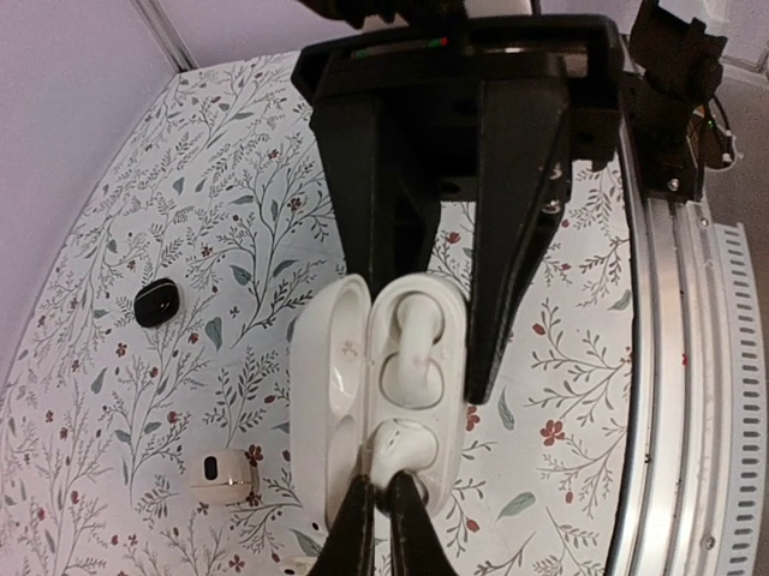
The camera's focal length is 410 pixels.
Find the depth of the white earbud near (404, 447). around 3.5 inches
I'm trying to aim at the white earbud near (404, 447) — tell me the sideways and up/down shift. 0.2 inches right; 0.5 inches up
